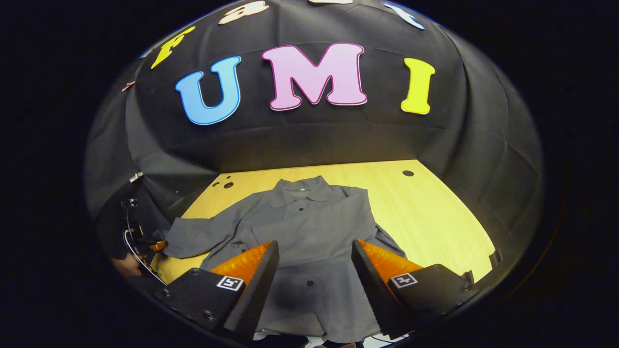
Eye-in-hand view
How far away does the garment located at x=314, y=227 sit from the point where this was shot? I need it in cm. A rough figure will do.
About 40 centimeters.

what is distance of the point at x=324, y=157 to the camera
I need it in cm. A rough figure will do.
Close to 69 centimeters.

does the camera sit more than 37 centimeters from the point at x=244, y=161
Yep

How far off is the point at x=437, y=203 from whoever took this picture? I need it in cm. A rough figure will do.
38 centimeters from the camera.

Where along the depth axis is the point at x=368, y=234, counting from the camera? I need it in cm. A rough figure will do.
Estimated at 33 centimeters.

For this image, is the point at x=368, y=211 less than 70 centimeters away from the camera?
Yep

